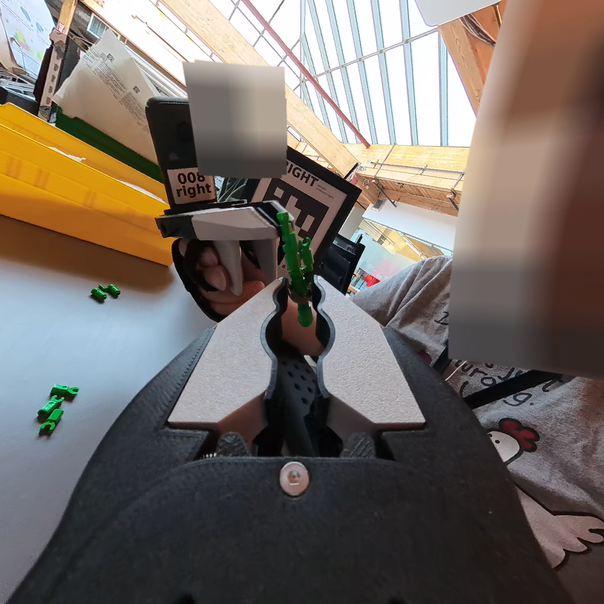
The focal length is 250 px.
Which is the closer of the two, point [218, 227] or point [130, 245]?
point [218, 227]

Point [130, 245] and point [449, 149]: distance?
approx. 6210 millimeters

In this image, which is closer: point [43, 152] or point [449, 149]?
point [43, 152]

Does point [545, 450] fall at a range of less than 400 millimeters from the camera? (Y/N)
Y

